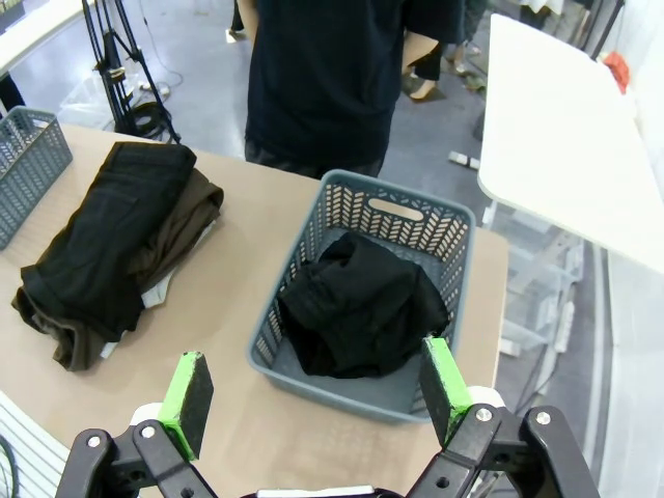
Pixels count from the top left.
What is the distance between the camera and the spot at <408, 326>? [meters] 0.459
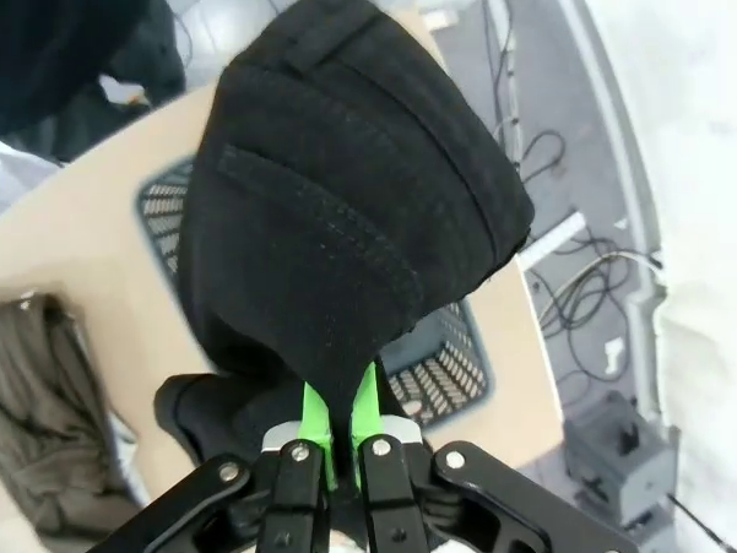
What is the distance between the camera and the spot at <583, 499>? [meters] 1.667
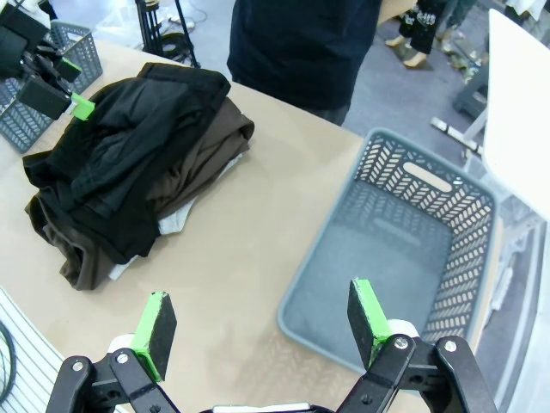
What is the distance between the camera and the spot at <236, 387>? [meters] 0.377
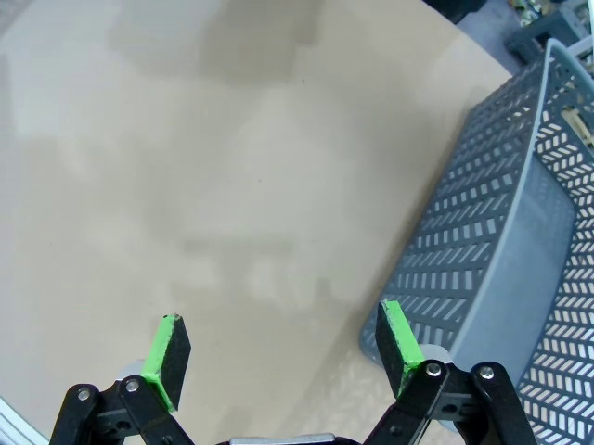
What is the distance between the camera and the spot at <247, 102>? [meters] 0.260
